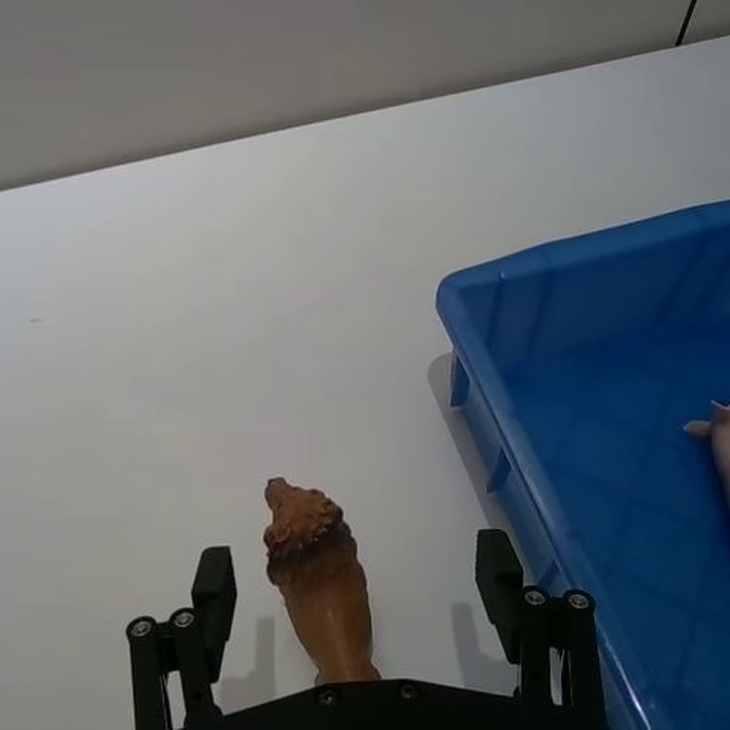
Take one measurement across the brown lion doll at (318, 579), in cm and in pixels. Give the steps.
Physical span ≈ 3.1 cm
Endpoints: (277, 585), (363, 573)
Span in pixels = √((363 - 277)² + (585 - 573)²) = 87 px
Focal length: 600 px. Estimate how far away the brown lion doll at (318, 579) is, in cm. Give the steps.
Distance from the camera = focal length · physical span / span in pixels = 600 · 3.1 / 87 = 21.4 cm
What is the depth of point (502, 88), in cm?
45.7
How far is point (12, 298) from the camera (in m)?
0.379
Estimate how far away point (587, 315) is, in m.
0.292
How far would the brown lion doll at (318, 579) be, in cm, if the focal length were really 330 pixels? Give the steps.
Distance from the camera = focal length · physical span / span in pixels = 330 · 3.1 / 87 = 11.8 cm
